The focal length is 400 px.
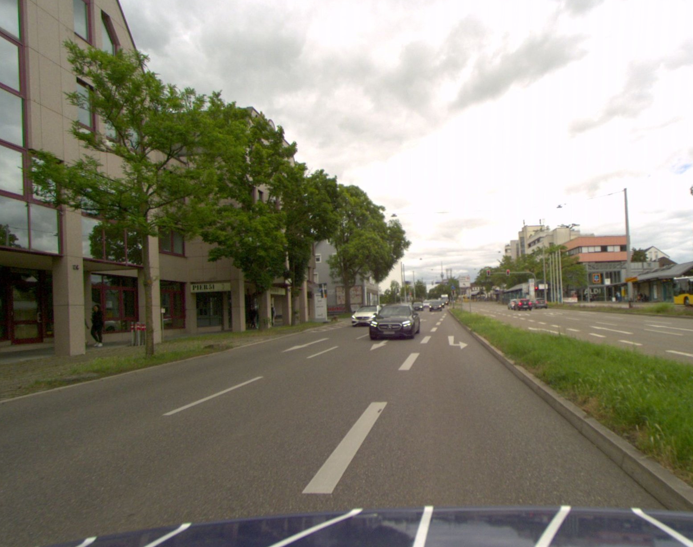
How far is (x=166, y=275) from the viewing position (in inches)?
1024

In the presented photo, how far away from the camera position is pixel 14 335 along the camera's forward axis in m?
18.6

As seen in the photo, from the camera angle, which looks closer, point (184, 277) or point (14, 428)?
point (14, 428)

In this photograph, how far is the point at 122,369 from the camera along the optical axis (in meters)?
11.6

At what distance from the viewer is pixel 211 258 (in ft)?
76.8

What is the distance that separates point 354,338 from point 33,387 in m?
11.6

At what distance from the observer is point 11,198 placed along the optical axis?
14.8 meters

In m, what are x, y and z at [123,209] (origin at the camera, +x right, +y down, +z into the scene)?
(-5.79, -1.67, 12.70)

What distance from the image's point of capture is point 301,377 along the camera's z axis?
9774 mm

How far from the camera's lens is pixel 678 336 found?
1343 centimetres

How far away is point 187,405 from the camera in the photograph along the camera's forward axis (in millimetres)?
7744

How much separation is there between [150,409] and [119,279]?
17.6m

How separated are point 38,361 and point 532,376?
1559cm

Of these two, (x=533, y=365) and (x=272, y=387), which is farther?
(x=272, y=387)

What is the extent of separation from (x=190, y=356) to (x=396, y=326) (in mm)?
7405

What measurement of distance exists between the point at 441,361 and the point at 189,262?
834 inches

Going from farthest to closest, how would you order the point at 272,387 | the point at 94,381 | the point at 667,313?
the point at 667,313
the point at 94,381
the point at 272,387

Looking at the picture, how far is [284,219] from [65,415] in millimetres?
15796

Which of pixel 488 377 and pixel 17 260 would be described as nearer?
pixel 488 377

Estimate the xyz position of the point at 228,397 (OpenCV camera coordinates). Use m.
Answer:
(-2.10, 2.36, 8.08)

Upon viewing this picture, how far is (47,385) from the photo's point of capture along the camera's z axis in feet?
31.9

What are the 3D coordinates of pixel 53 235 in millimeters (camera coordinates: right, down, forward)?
(-9370, -1146, 15956)

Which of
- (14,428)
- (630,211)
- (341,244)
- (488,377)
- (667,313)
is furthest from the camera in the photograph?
(341,244)
